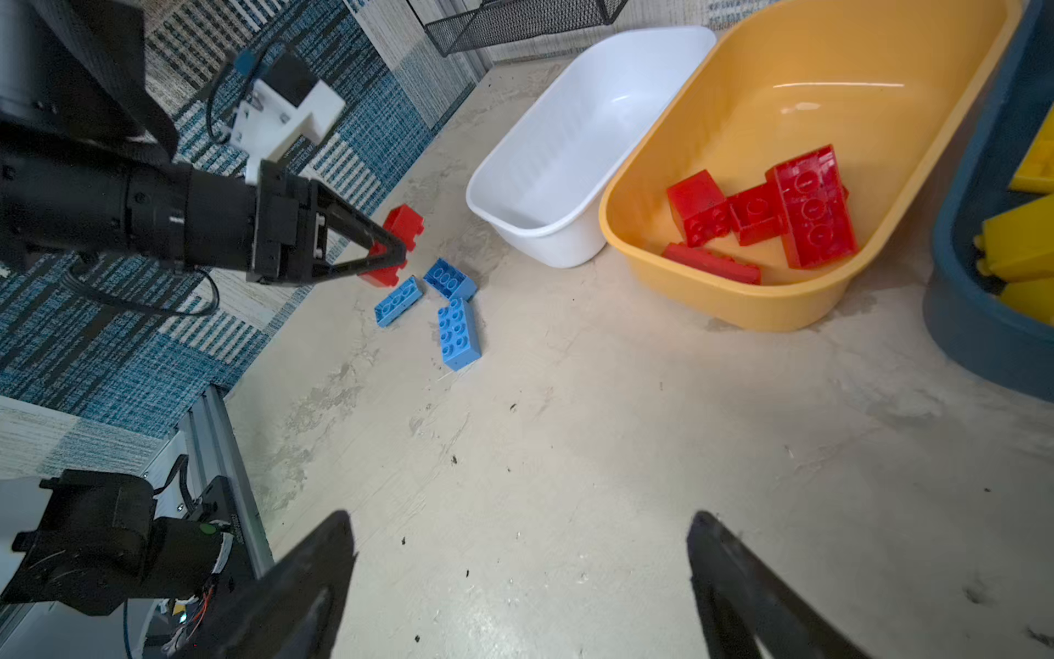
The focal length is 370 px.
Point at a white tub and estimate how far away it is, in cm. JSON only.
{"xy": [536, 186], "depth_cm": 43.6}
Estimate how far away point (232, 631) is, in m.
0.06
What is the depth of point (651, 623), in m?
0.20
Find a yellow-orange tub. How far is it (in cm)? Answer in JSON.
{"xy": [865, 76], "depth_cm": 28.5}
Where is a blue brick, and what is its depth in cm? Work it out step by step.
Location: (459, 339)
Endpoints: (452, 300), (464, 367)
Apparent size = sqrt((464 - 452)^2 + (367 - 300)^2) = 68 px
Physical size: about 6.6 cm
Distance from the camera = focal length * physical size / apparent size = 370 * 6.6 / 68 = 35.9 cm
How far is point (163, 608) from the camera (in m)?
0.35
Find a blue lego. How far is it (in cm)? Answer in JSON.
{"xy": [448, 280], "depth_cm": 40.2}
